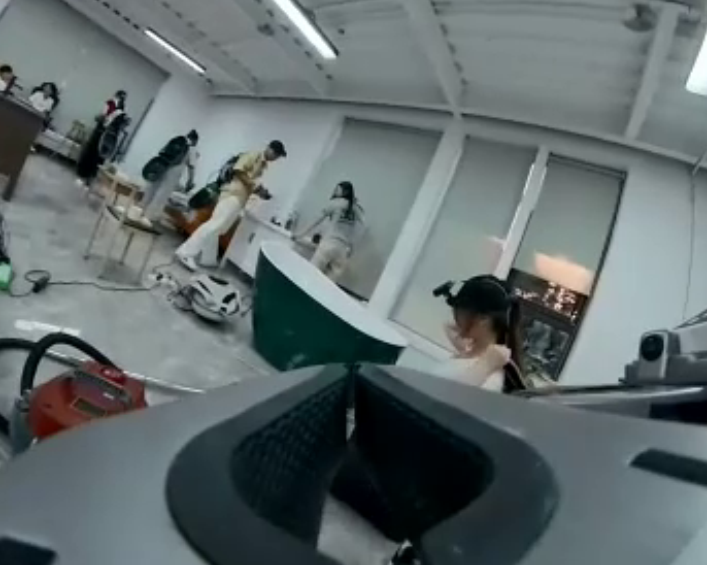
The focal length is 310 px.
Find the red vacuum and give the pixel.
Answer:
[77, 401]

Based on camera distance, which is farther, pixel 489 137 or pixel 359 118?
pixel 359 118

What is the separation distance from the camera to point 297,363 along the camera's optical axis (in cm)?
195.0

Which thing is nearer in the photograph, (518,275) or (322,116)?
(518,275)

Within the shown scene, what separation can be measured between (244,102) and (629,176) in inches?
231.83

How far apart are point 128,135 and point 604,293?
7016mm

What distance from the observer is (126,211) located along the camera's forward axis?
177.7cm

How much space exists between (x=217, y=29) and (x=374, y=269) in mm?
3943

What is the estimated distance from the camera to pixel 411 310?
3.11 metres

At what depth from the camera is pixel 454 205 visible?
306.6cm

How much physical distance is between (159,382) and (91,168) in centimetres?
491.9

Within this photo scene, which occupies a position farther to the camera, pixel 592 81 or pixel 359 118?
pixel 359 118

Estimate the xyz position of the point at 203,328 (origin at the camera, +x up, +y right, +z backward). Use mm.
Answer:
(-335, -995, -1991)

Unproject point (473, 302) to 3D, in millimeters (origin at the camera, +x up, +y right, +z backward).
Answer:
(-78, 419, -1073)

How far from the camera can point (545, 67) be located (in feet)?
6.28

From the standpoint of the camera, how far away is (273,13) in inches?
100.80

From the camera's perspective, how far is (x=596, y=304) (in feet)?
7.46

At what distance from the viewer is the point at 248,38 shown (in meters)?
3.18
